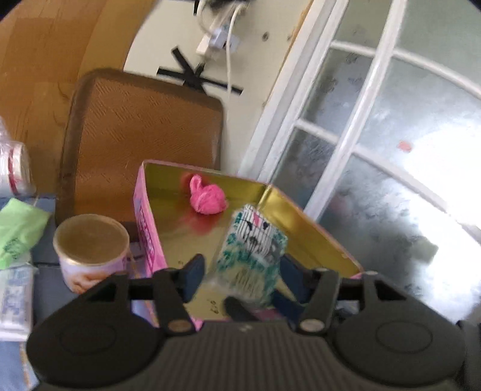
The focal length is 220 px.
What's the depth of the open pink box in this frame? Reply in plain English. Estimated at 8.4 inches.
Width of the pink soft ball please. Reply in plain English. The pink soft ball: about 3.0 inches.
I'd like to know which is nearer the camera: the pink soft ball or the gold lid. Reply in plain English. That's the gold lid.
